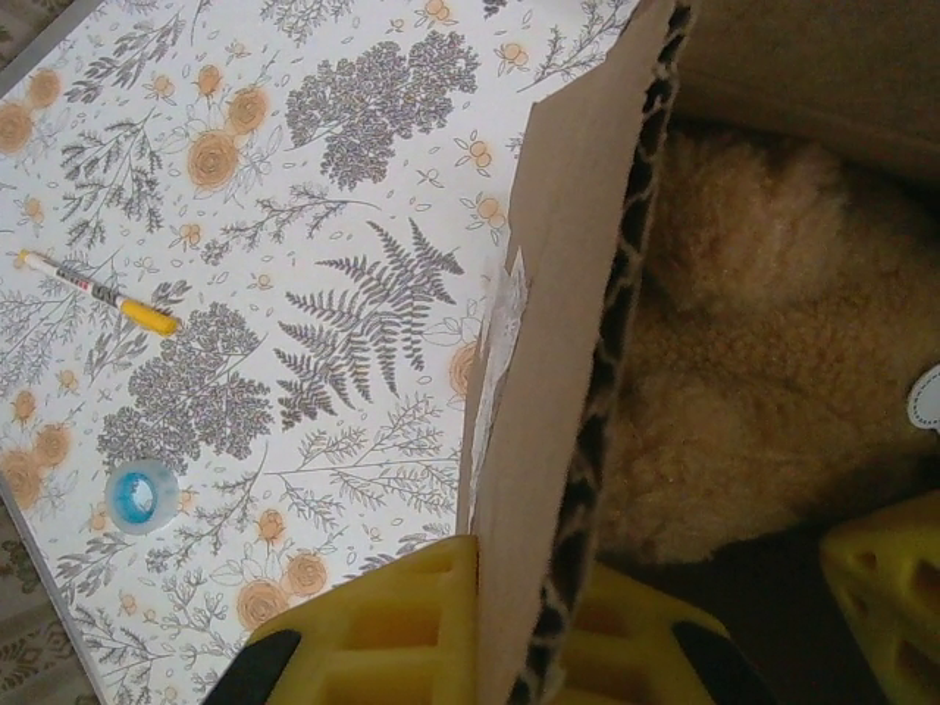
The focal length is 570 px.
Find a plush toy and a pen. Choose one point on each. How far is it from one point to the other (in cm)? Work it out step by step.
Plush toy: at (785, 337), depth: about 14.6 cm
Pen: at (138, 312), depth: about 39.2 cm
Gap across the image: about 31.2 cm
Depth gap = 39.2 - 14.6 = 24.6 cm
Total distance = sqrt(gap across the image^2 + depth gap^2) = sqrt(31.2^2 + 24.6^2) = 39.7 cm
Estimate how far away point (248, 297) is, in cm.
38.3
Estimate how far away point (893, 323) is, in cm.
14.6
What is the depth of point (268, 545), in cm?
37.8
